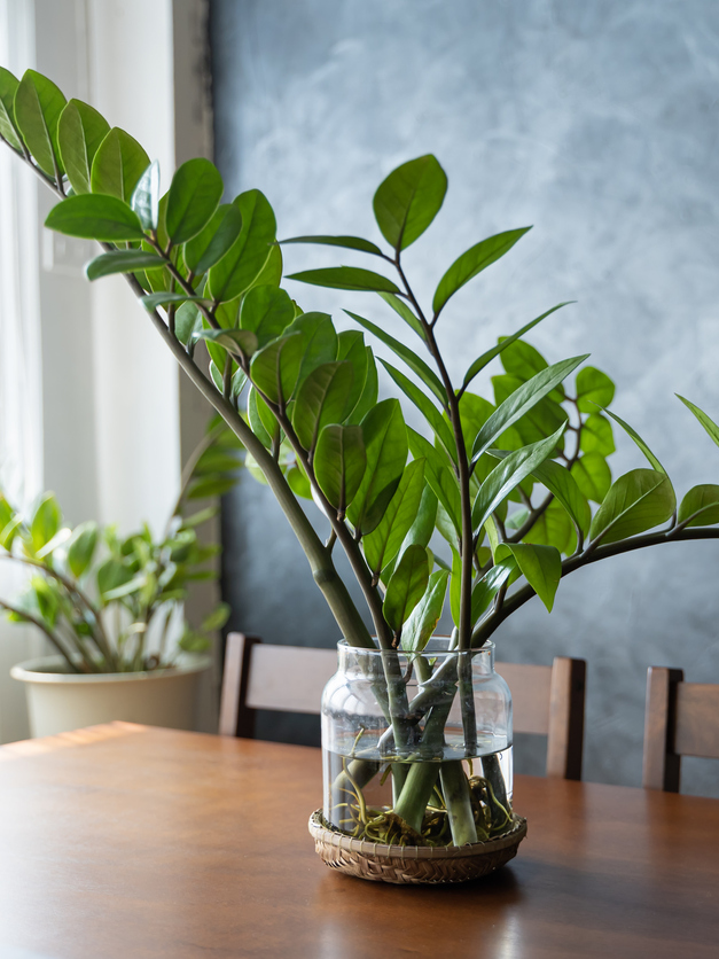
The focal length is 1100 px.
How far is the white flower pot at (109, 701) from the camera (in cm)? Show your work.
Endpoints: (9, 672), (209, 662)
Actual size ≈ 37.5 cm
Apparent size = sqrt((209 - 9)^2 + (672 - 662)^2) = 200 px
Depth = focal length * actual size / apparent size = 1100 * 37.5 / 200 = 206.2 cm
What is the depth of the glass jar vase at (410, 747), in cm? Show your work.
Endpoints: (416, 650), (416, 845)
Actual size ≈ 14.2 cm
Apparent size = 845 - 650 = 195 px
Depth = focal length * actual size / apparent size = 1100 * 14.2 / 195 = 80.1 cm
